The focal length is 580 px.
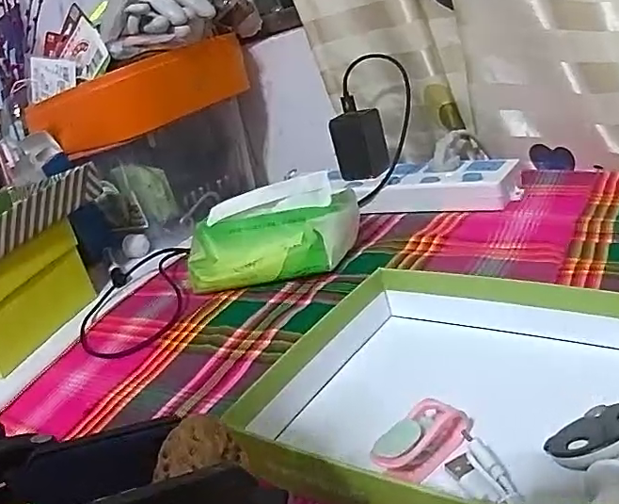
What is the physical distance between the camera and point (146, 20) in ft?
1.945

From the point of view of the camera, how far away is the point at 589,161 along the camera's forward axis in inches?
20.94

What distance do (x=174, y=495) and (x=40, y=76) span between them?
0.665 metres

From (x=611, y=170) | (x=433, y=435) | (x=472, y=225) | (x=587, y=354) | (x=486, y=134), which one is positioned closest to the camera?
(x=433, y=435)

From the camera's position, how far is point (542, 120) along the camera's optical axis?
1.754 ft

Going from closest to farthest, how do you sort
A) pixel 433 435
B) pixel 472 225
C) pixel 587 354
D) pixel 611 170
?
pixel 433 435 → pixel 587 354 → pixel 472 225 → pixel 611 170

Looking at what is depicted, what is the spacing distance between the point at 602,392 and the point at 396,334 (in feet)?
0.434

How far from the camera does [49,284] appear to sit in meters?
0.551

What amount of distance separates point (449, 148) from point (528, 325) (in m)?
0.285

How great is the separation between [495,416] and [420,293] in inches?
4.11

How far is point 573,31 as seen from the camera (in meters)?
0.469

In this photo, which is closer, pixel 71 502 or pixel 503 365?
pixel 71 502

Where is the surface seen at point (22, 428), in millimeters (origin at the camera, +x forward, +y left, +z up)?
(398, 230, -118)

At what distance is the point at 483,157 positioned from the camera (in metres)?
0.586

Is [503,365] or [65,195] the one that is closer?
[503,365]

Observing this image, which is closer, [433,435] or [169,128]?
[433,435]

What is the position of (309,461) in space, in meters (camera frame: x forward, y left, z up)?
(0.223, 0.001, -0.083)

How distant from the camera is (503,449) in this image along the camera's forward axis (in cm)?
23.5

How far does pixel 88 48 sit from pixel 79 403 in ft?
1.309

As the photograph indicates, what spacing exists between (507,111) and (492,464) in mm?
424

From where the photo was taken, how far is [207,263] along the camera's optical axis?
1.606 ft

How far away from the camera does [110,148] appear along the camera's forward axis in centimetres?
61.3

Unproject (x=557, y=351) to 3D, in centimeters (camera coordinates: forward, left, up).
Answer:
(28.4, -13.1, -5.1)
